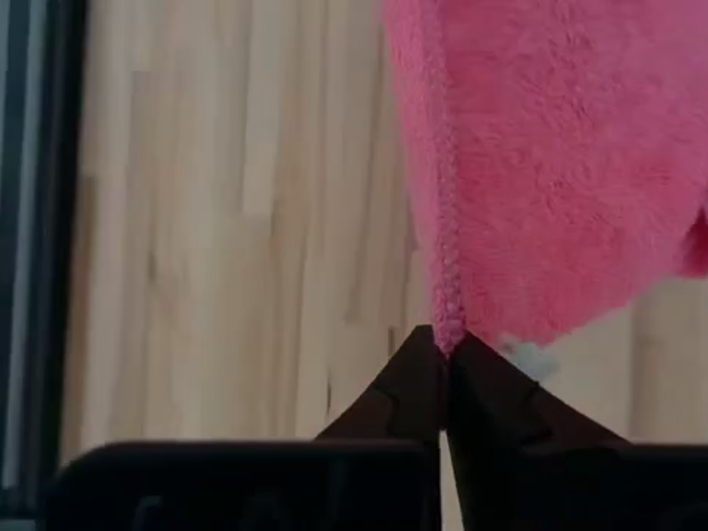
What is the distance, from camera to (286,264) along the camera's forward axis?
1.073 ft

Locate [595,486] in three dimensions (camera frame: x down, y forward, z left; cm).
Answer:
(1.9, 3.8, -2.0)

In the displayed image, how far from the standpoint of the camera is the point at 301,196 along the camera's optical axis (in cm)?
32.5

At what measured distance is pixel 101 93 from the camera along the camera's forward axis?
14.53 inches

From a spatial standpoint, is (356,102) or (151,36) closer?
(356,102)

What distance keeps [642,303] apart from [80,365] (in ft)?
1.267

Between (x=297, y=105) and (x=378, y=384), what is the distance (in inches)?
11.23

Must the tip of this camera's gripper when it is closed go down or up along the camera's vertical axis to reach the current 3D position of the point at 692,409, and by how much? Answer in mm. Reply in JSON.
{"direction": "down", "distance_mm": 64}

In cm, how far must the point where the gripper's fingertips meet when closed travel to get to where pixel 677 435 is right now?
23.9

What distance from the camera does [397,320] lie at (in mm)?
306

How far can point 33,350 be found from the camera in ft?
1.184

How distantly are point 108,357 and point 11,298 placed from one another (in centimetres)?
8.1

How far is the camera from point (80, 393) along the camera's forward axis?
0.367 m

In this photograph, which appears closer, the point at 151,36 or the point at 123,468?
the point at 123,468

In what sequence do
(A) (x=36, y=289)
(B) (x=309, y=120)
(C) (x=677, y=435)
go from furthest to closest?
(A) (x=36, y=289)
(B) (x=309, y=120)
(C) (x=677, y=435)

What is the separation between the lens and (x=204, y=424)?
0.340 metres

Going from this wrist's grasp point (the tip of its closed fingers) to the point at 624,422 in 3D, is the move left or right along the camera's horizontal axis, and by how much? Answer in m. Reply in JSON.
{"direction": "right", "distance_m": 0.139}

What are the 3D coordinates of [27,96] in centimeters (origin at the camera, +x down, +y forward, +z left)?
(-12.2, 36.9, 23.4)

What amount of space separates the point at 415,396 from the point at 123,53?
38.4 centimetres

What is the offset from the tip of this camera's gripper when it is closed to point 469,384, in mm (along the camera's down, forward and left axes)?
(-1, -32, 3)

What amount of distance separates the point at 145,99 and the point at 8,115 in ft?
0.336

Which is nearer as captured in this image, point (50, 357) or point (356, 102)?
point (356, 102)

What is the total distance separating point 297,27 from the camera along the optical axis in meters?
0.329

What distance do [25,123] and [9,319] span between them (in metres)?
0.142

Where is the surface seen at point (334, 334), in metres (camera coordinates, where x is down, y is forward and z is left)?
(0.045, 0.317, 0.012)

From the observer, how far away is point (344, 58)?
31.9 cm

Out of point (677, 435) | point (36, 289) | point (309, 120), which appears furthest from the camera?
point (36, 289)
